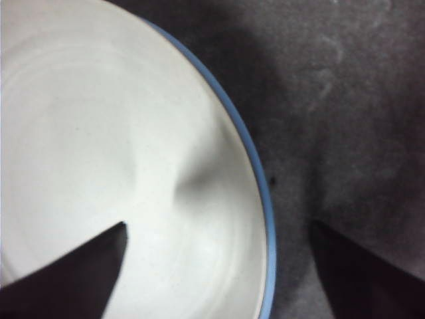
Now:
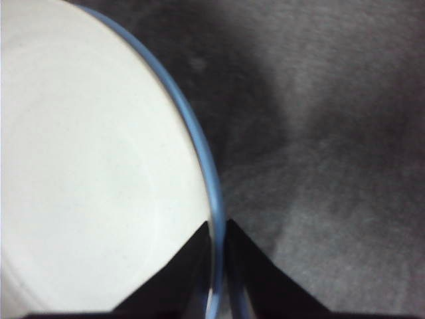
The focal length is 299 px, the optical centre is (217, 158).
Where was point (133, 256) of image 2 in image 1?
out of view
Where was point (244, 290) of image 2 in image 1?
on the gripper
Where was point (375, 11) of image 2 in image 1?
out of view
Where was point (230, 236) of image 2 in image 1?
on the gripper
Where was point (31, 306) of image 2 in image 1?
out of view
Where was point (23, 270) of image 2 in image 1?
out of view
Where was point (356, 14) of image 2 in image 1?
out of view
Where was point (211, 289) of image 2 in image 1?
on the gripper
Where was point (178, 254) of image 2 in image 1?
on the gripper
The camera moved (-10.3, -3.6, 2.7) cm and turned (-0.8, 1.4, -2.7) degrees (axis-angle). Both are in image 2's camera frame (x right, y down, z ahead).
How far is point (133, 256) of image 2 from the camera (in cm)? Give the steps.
Match in image 1: out of view, so can't triangulate
Estimated depth ≈ 15.5 cm
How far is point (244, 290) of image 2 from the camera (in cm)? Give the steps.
Match in image 1: it moves with the camera, so can't triangulate
Estimated depth ≈ 8.1 cm
